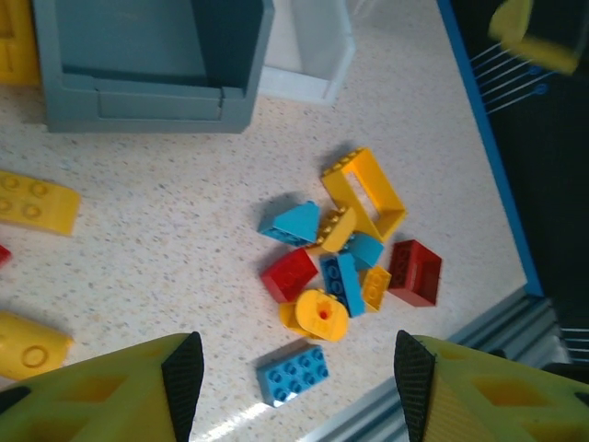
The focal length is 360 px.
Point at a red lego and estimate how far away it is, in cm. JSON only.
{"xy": [421, 267], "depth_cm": 46.3}
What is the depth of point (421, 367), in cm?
7.7
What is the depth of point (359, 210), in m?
0.395
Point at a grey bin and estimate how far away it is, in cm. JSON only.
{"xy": [130, 64], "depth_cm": 31.3}
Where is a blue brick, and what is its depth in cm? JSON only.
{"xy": [289, 377], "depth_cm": 31.7}
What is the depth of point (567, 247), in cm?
62.2
